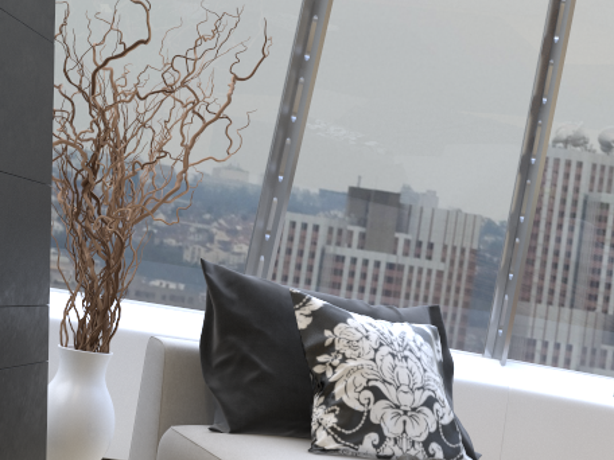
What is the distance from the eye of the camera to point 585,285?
6073 mm

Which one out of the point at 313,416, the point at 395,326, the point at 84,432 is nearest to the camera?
the point at 313,416

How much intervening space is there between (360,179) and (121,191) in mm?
1532

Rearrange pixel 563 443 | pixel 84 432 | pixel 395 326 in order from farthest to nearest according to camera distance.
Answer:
pixel 563 443, pixel 84 432, pixel 395 326

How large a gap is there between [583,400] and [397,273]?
3.50ft

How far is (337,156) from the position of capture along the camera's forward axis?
5858 millimetres

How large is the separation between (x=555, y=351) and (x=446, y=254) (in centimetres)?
73

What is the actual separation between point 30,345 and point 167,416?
61 cm

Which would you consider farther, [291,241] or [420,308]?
[291,241]

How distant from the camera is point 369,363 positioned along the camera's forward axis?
3969 mm

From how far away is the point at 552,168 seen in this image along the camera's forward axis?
6006 mm

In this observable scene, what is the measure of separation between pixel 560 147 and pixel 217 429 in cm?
272

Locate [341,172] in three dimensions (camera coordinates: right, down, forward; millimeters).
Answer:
(166, -282, 5886)

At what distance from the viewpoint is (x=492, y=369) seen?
593 centimetres

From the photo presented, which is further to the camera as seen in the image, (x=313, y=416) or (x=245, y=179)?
(x=245, y=179)

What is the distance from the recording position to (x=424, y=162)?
19.5ft

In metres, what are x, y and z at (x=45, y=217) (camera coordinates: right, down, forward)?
(-0.86, -0.04, 3.86)

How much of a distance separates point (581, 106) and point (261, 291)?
2.36 m

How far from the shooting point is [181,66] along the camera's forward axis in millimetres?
5595

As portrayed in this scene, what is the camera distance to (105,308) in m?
4.68

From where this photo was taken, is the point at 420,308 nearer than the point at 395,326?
No

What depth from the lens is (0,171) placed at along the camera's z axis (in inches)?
135

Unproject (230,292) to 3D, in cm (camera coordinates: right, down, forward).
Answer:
(-27, 22, 424)
